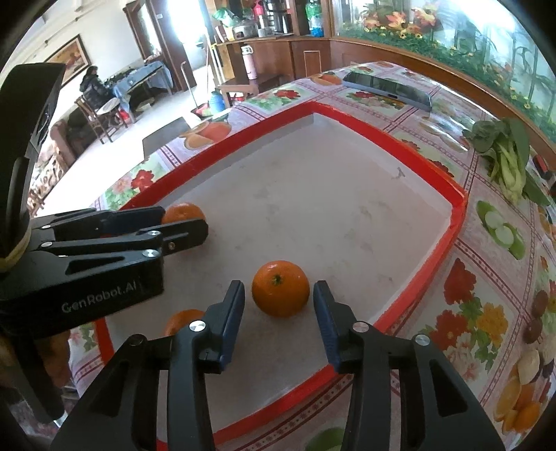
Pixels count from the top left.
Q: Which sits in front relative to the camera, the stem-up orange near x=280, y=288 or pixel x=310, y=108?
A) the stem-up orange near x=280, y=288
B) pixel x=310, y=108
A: A)
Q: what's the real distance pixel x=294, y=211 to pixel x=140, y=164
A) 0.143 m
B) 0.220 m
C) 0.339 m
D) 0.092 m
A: B)
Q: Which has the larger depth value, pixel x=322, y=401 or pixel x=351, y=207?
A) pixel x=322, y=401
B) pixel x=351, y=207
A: B)
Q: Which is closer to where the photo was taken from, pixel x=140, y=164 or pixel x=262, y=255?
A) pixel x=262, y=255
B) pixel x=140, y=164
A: A)
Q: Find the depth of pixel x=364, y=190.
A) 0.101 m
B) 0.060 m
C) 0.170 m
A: C)
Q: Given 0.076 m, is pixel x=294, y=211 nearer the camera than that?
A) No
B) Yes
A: A)
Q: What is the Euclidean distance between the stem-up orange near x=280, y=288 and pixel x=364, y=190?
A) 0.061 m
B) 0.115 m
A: B)
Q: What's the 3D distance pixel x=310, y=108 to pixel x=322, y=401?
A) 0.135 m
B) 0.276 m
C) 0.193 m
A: B)
